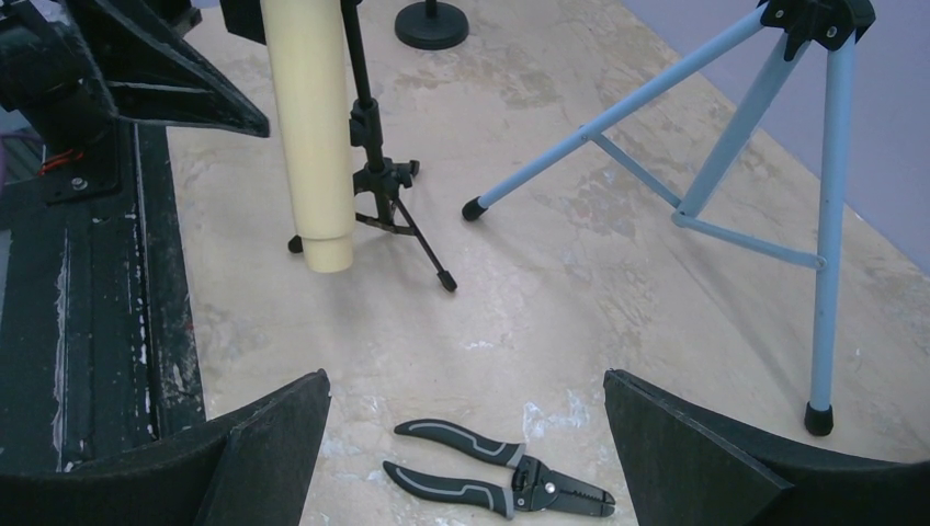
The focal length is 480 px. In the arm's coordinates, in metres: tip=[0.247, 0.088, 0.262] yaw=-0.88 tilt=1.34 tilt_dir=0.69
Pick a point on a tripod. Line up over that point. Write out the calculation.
Tripod: at (831, 22)
Spot straight below the gripper: (454, 509)
Offset right in the image ≈ 0.220 m
Offset up in the image ≈ 0.228 m
Image right, in the arm's axes = (cos(yaw), sin(yaw)) = (cos(-0.88), sin(-0.88)) = (0.637, -0.771)
Image up, in the arm's axes = (-sin(yaw), cos(yaw)) = (0.771, 0.637)
Move = offset right × image right + offset up × image up = 0.220 × (0.637, -0.771) + 0.228 × (0.771, 0.637) = (0.316, -0.024) m
Goal = tip + move = (0.247, 0.088) + (0.316, -0.024) = (0.563, 0.064) m
Length of the move = √(0.316² + (-0.024)²) = 0.317 m
Lined up before the move (within 0.02 m)? 0.317 ≥ 0.02, so no
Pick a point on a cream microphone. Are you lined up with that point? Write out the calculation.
Cream microphone: at (305, 37)
Spot straight below the gripper: (454, 509)
Offset right in the image ≈ -0.072 m
Offset up in the image ≈ 0.148 m
Image right, in the arm's axes = (cos(yaw), sin(yaw)) = (cos(-0.88), sin(-0.88)) = (0.637, -0.771)
Image up, in the arm's axes = (-sin(yaw), cos(yaw)) = (0.771, 0.637)
Move = offset right × image right + offset up × image up = -0.072 × (0.637, -0.771) + 0.148 × (0.771, 0.637) = (0.068, 0.150) m
Goal = tip + move = (0.247, 0.088) + (0.068, 0.150) = (0.315, 0.238) m
Length of the move = √(0.068² + 0.150²) = 0.165 m
Lined up (within 0.02 m)? 0.165 ≥ 0.02, so no
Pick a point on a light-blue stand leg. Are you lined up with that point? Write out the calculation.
Light-blue stand leg: at (841, 60)
Spot straight below the gripper: (454, 509)
Offset right in the image ≈ 0.232 m
Offset up in the image ≈ 0.216 m
Image right, in the arm's axes = (cos(yaw), sin(yaw)) = (cos(-0.88), sin(-0.88)) = (0.637, -0.771)
Image up, in the arm's axes = (-sin(yaw), cos(yaw)) = (0.771, 0.637)
Move = offset right × image right + offset up × image up = 0.232 × (0.637, -0.771) + 0.216 × (0.771, 0.637) = (0.314, -0.041) m
Goal = tip + move = (0.247, 0.088) + (0.314, -0.041) = (0.561, 0.047) m
Length of the move = √(0.314² + (-0.041)²) = 0.317 m
Lined up (within 0.02 m)? 0.317 ≥ 0.02, so no
